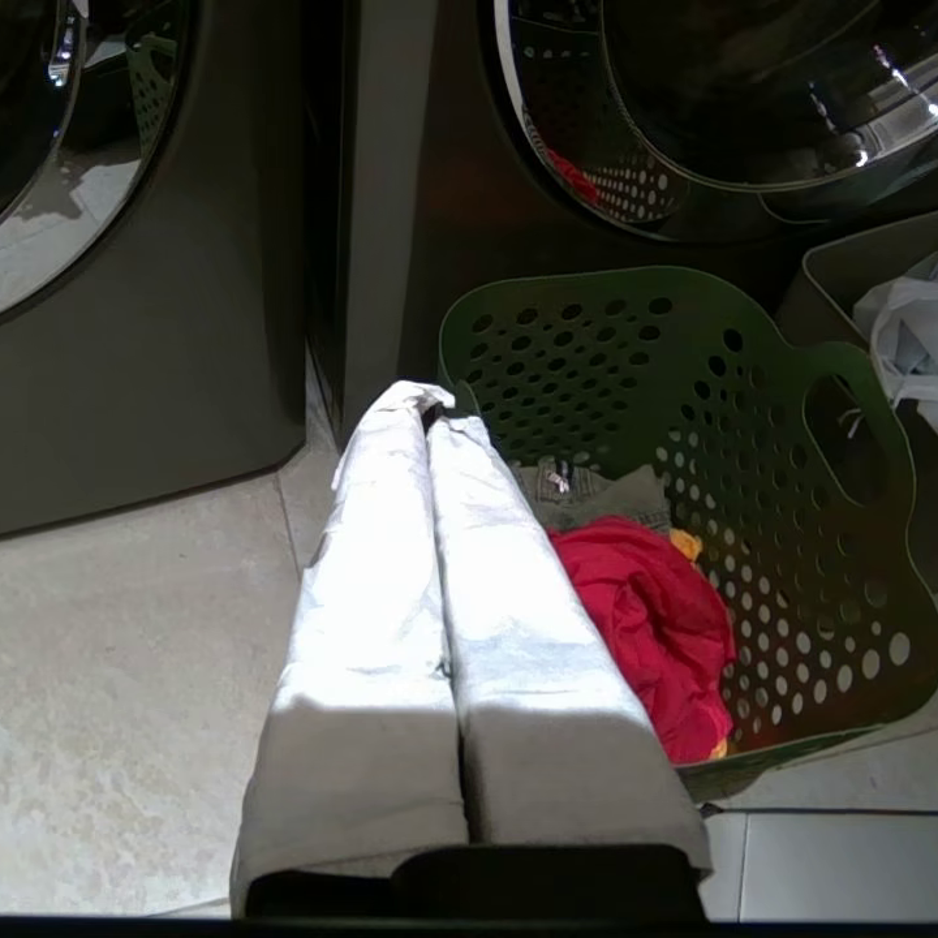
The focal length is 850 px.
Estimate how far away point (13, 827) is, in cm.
71.5
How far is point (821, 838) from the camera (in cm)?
49.8
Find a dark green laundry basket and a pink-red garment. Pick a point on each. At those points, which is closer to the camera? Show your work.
Dark green laundry basket: pixel (684, 379), depth ~ 75.2 cm
Pink-red garment: pixel (645, 612), depth ~ 65.8 cm
Depths: 65.8 < 75.2
Answer: pink-red garment
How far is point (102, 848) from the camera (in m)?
0.71
